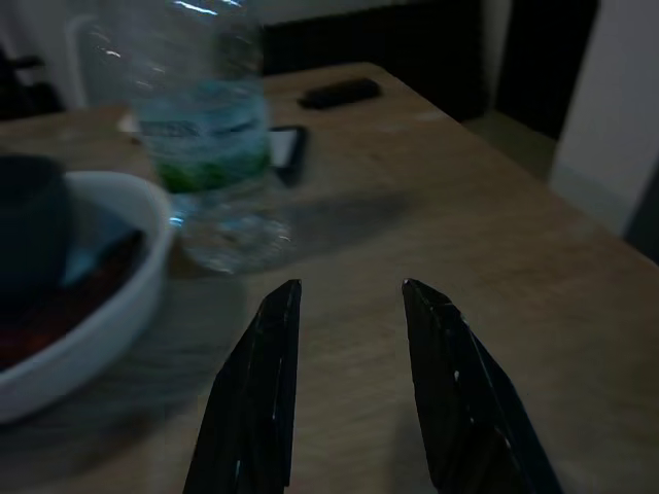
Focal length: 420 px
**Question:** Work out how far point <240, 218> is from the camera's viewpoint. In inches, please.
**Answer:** 8.8 in

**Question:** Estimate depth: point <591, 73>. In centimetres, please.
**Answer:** 54.4 cm

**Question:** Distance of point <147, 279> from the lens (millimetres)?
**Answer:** 168 mm

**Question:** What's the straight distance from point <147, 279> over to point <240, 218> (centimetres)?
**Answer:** 6.7 cm

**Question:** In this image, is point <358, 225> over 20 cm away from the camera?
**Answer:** yep

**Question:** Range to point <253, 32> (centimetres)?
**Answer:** 18.0 cm

